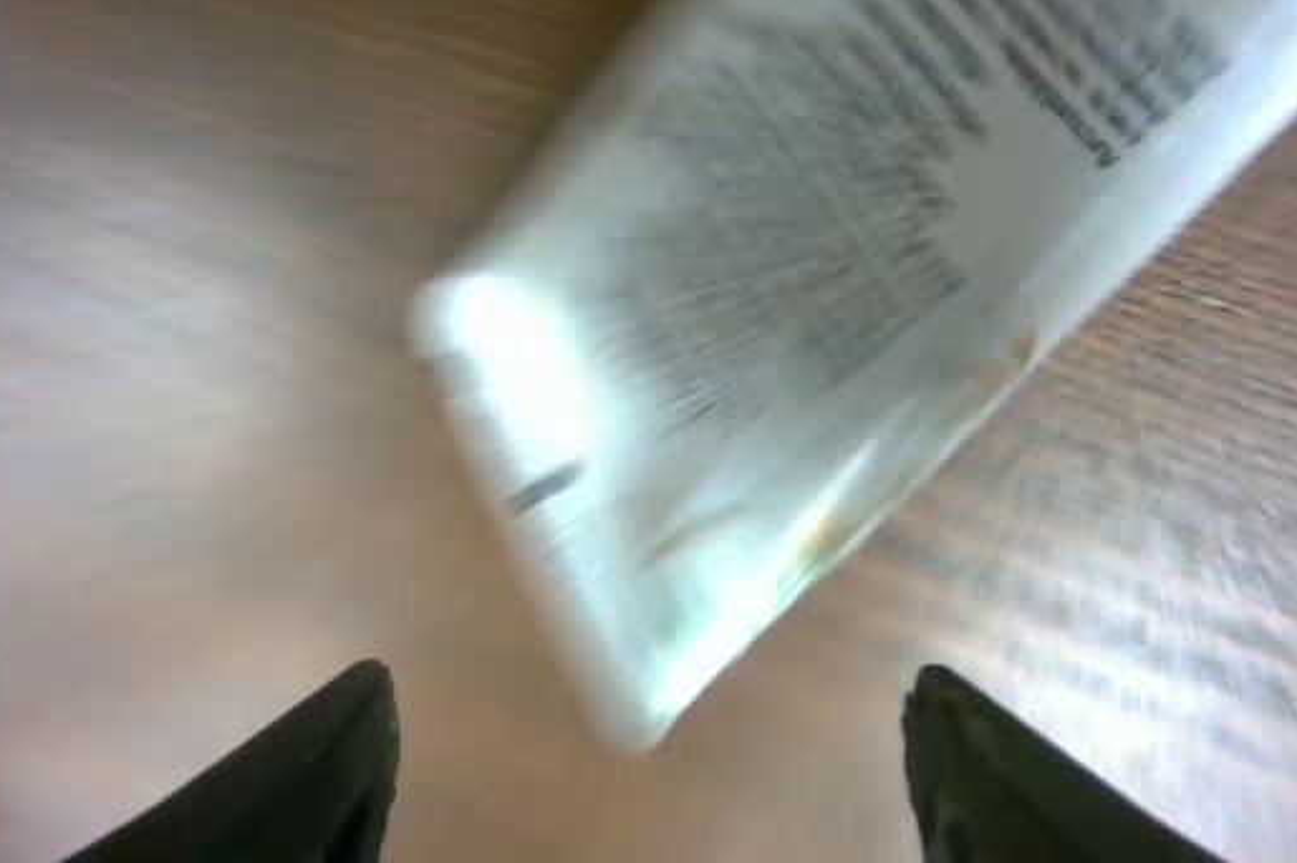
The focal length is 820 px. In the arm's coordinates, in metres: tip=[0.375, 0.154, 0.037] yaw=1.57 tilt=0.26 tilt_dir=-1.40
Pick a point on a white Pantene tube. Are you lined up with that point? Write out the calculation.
White Pantene tube: pixel (899, 142)
Where the gripper would land: (718, 497)
Gap right in the picture: about 0.021 m
Gap up in the picture: about 0.057 m
Picture right, in the arm's axes = (cos(yaw), sin(yaw)) = (cos(1.57), sin(1.57)) = (0.001, 1.000)
Picture up, in the arm's axes = (-sin(yaw), cos(yaw)) = (-1.000, 0.001)
Move = gap right * picture right + gap up * picture up = 0.021 * (0.001, 1.000) + 0.057 * (-1.000, 0.001) = (-0.057, 0.021) m
Target = tip + move = (0.375, 0.154) + (-0.057, 0.021) = (0.318, 0.175) m
Distance to move = sqrt((-0.057)^2 + 0.021^2) = 0.061 m
Lined up (within 0.02 m)? 0.061 >= 0.02, so no
